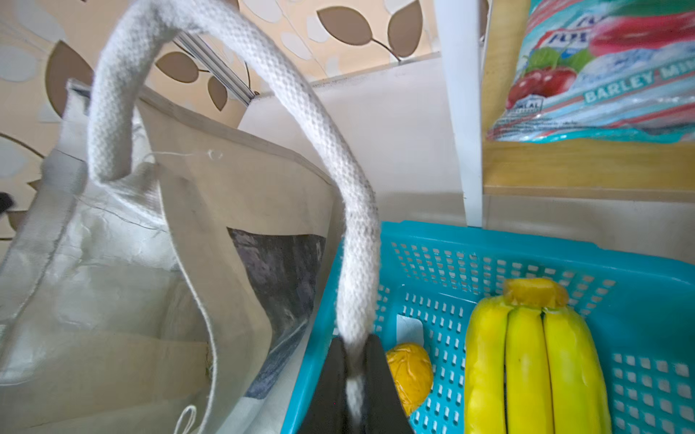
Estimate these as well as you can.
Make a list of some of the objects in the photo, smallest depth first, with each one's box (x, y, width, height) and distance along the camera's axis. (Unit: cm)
1. wooden shelf: [481, 0, 214, 202]; 13.1 cm
2. teal plastic basket: [282, 222, 413, 212]; 16.7 cm
3. yellow banana bunch: [464, 278, 147, 156]; 19.7 cm

